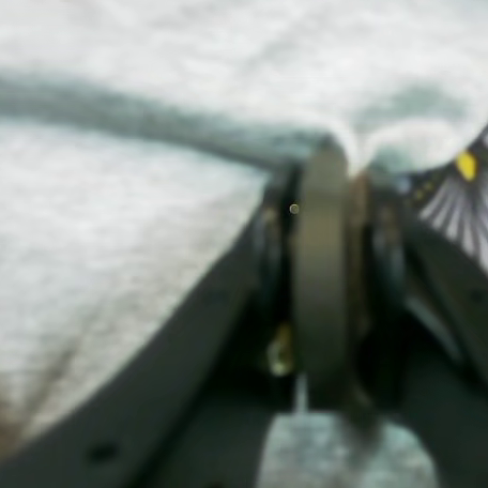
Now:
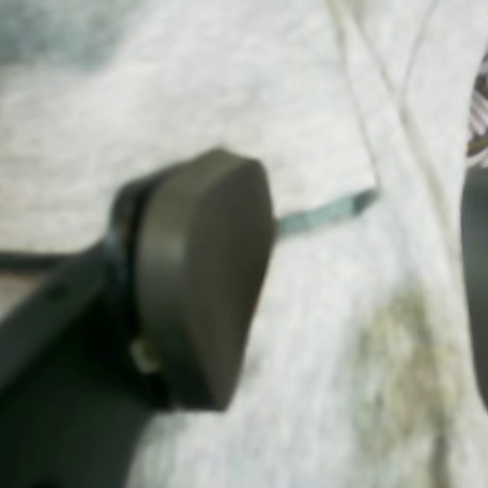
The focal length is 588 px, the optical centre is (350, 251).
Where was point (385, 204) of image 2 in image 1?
out of view
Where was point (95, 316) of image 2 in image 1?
on the gripper
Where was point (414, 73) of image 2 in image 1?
out of view
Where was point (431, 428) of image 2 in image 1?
out of view
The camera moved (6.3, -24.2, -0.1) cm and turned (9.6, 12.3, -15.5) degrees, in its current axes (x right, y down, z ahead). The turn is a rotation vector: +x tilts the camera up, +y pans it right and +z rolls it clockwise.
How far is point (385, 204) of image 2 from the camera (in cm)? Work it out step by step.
In image 1: out of view, so can't triangulate
Estimated depth ≈ 17.0 cm
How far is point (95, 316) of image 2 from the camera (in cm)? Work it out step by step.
In image 1: it moves with the camera, so can't triangulate
Estimated depth ≈ 7.9 cm
